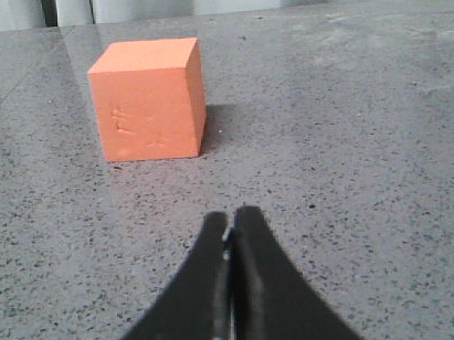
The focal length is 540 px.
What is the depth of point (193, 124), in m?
0.334
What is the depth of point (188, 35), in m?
0.591
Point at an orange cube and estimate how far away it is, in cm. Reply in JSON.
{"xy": [147, 82], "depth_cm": 32.2}
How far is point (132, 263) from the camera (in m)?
0.256
